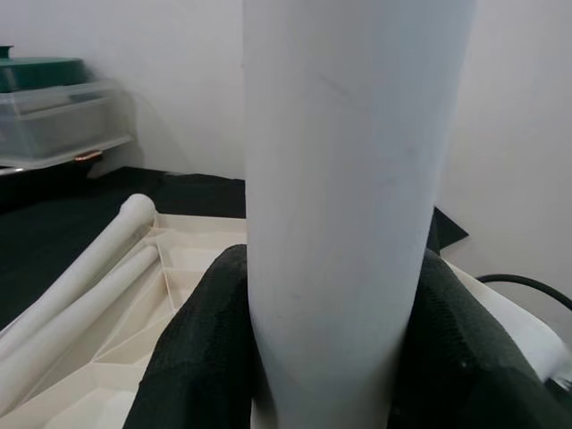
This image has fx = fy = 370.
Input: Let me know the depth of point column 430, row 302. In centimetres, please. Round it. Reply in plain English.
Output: Point column 430, row 302 sits about 6 cm away.
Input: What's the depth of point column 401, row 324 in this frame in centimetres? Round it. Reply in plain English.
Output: Point column 401, row 324 sits about 6 cm away.
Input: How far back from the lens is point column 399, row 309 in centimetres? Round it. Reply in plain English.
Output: Roughly 6 cm.
